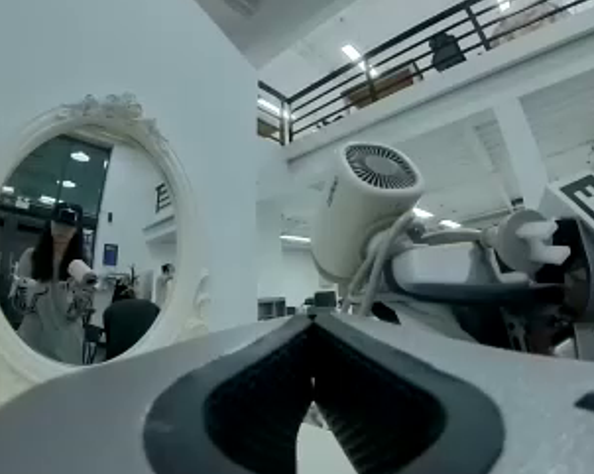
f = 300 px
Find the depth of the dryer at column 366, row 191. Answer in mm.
About 188 mm.

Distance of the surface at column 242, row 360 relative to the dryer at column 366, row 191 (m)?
About 0.138 m.

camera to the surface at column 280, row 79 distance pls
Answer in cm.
About 507.9 cm.

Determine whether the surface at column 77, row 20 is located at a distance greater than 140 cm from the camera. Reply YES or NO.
NO.

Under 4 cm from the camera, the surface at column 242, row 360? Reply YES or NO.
NO.

